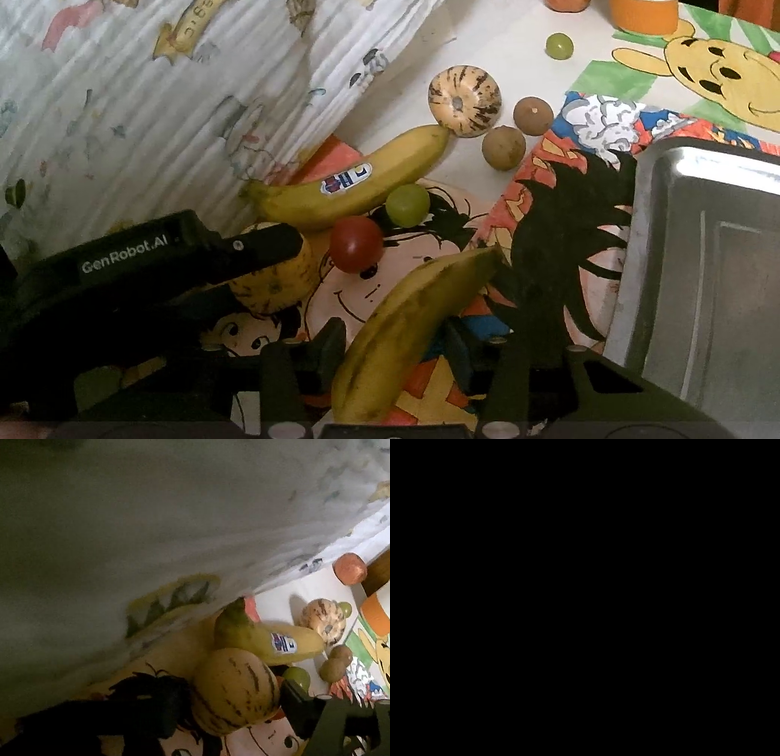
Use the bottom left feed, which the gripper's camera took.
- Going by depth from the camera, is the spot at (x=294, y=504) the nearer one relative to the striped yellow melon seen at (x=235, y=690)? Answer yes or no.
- yes
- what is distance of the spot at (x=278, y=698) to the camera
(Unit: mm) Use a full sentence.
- The spot at (x=278, y=698) has a depth from the camera of 133 mm.
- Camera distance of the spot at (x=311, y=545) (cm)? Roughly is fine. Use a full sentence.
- The camera is separated from the spot at (x=311, y=545) by 14 cm.
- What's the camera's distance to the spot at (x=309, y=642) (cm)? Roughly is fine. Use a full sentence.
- The spot at (x=309, y=642) appears at a camera distance of 23 cm.
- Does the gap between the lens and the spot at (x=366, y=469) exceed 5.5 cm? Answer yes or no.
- yes
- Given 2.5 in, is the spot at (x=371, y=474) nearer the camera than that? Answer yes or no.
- no
